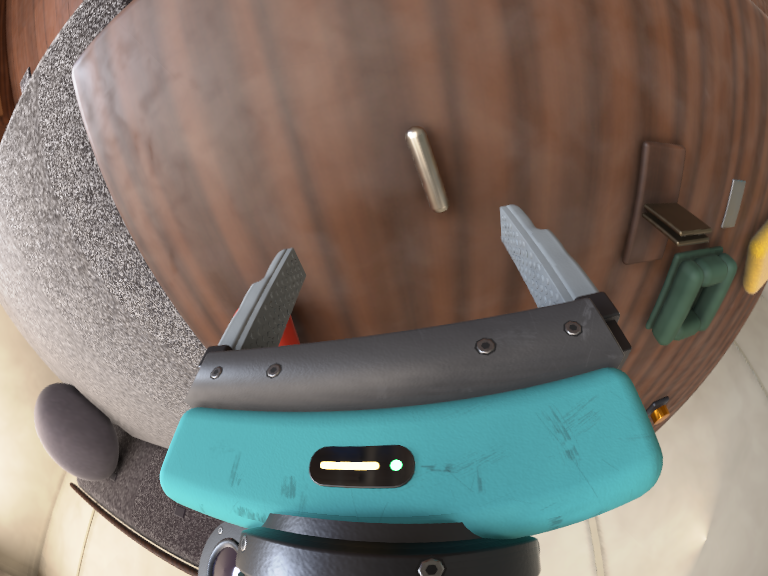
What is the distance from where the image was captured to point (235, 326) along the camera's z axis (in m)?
0.108

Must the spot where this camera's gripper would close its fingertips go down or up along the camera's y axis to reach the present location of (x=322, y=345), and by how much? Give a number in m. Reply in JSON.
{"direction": "down", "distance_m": 0.039}

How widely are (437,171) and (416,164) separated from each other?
0.012 meters

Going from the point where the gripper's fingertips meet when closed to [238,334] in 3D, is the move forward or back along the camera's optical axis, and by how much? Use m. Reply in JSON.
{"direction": "back", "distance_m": 0.047}

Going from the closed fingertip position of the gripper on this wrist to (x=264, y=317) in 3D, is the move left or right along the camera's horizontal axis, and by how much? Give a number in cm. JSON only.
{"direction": "left", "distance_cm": 5.7}

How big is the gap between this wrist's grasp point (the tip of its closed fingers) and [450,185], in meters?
0.052

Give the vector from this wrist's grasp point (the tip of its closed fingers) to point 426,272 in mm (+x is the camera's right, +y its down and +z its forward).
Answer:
(24, 13, 55)

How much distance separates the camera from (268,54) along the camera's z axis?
0.117 metres

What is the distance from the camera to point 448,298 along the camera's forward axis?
21.9cm

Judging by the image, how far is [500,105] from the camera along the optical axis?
5.21 inches

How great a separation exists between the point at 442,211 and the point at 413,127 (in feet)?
0.170

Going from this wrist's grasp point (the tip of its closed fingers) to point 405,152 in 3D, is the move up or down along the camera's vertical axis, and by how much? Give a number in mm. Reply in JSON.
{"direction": "up", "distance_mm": 53}

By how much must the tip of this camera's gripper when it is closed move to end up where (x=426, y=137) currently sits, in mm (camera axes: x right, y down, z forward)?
(16, -56, -11)

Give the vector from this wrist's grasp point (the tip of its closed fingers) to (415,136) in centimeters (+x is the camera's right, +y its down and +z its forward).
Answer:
(1.0, -5.5, -1.3)

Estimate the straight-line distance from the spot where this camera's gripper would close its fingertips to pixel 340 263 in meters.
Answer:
0.065

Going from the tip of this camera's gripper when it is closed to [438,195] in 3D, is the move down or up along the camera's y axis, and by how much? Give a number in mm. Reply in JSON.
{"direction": "up", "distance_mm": 28}

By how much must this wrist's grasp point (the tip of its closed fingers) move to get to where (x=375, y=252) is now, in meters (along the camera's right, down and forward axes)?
(-0.012, 0.000, 0.046)

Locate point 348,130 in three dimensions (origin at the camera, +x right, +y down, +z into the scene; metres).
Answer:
(-0.020, -0.089, 0.147)

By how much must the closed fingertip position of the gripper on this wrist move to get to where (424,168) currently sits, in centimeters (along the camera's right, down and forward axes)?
(1.6, -4.1, -0.2)
